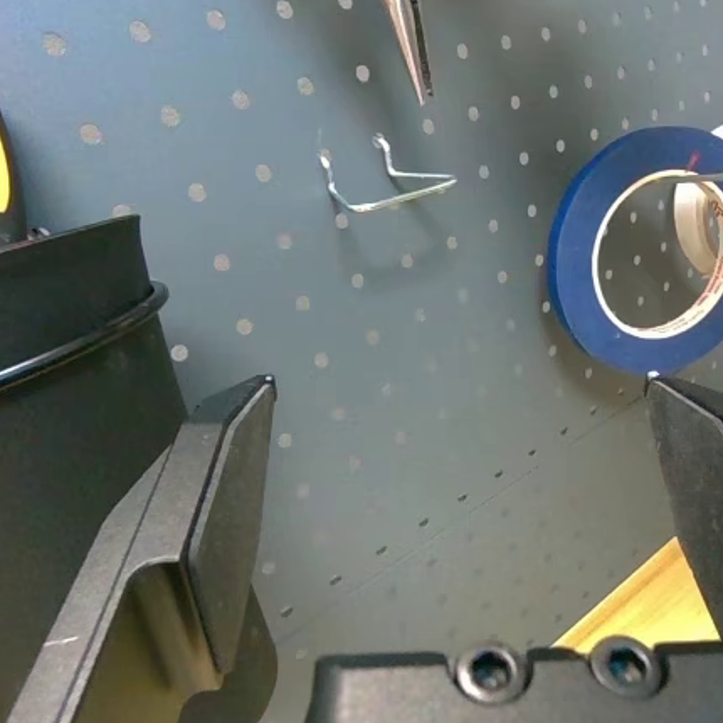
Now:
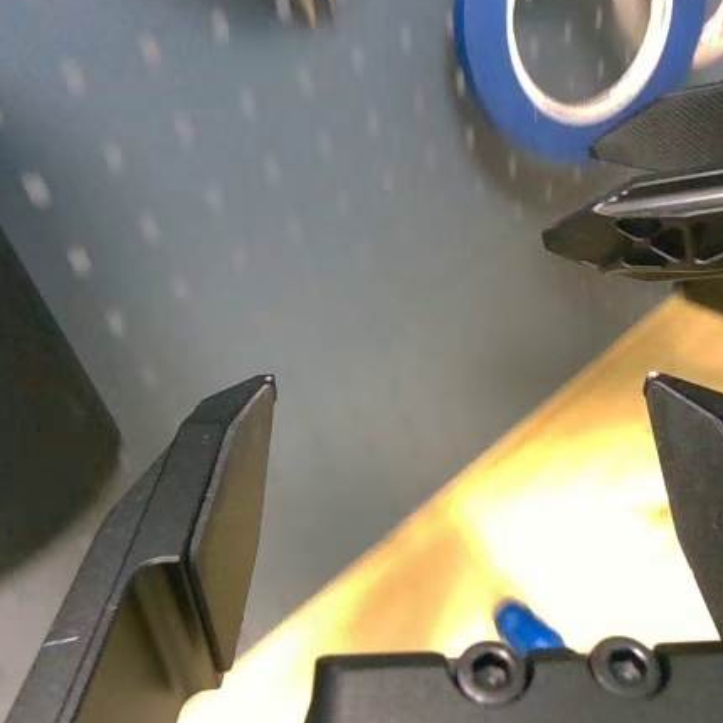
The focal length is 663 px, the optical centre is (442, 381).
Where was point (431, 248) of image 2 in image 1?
[516, 448]
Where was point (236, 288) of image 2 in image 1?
[349, 490]
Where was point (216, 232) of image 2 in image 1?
[338, 443]
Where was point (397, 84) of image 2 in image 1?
[495, 315]
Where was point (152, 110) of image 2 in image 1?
[301, 348]
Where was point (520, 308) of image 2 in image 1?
[593, 499]
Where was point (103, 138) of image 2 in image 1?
[261, 372]
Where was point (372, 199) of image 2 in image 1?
[468, 409]
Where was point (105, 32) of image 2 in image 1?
[274, 294]
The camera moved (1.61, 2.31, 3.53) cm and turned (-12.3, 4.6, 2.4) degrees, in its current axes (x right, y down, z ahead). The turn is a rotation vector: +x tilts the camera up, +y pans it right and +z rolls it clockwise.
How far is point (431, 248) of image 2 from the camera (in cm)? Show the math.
Match in image 1: (516, 448)
Lens distortion: small
Corrected for the turn = (516, 448) rotated by (12.3, -4.6, -2.4) degrees = (462, 303)
Disparity in y = 303 - 248 = 55 px
Pixels from centre = 303 - 381 = -78 px
Depth = (focal length * move down - pixels from centre * move ahead) / disparity = (663 * 2.31 - (-78) * 3.53) / 55 = (1531.53 - (-275.34)) / 55 = 1806.87 / 55 = 32.9 cm
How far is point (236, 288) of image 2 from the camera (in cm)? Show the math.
Match in image 1: (349, 490)
Lens distortion: small
Corrected for the turn = (349, 490) rotated by (12.3, -4.6, -2.4) degrees = (297, 352)
Disparity in y = 352 - 288 = 64 px
Pixels from centre = 352 - 381 = -29 px
Depth = (focal length * move down - pixels from centre * move ahead) / disparity = (663 * 2.31 - (-29) * 3.53) / 64 = (1531.53 - (-102.37)) / 64 = 1633.9 / 64 = 25.5 cm
